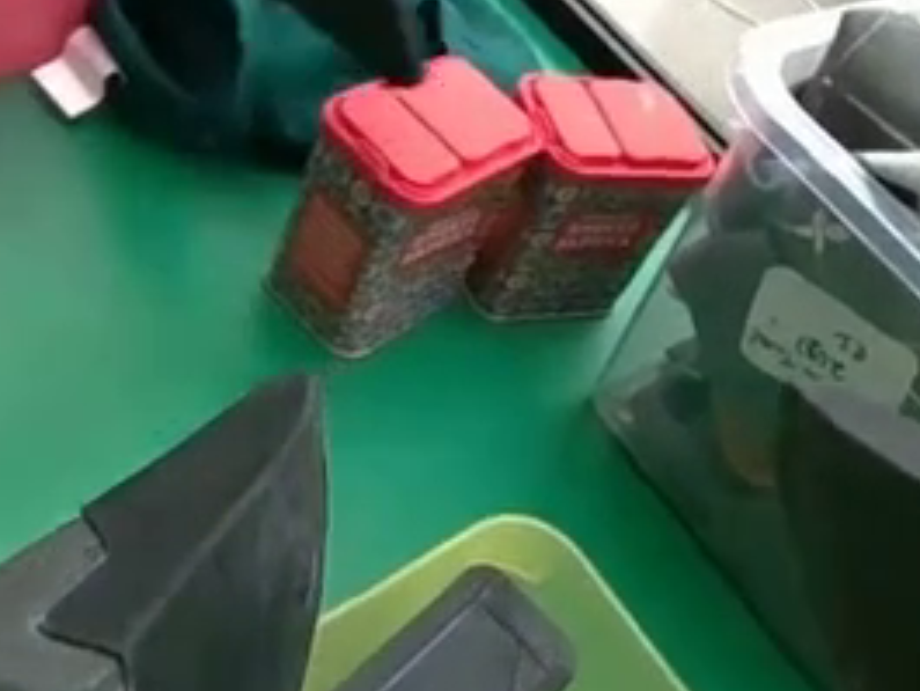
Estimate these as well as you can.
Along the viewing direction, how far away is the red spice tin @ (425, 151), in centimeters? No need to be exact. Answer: ~34 centimeters
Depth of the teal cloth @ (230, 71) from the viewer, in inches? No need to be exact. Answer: ~15 inches
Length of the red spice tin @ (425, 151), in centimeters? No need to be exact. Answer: ~10 centimeters
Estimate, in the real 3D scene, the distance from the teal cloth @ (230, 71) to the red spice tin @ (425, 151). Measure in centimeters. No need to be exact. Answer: ~9 centimeters
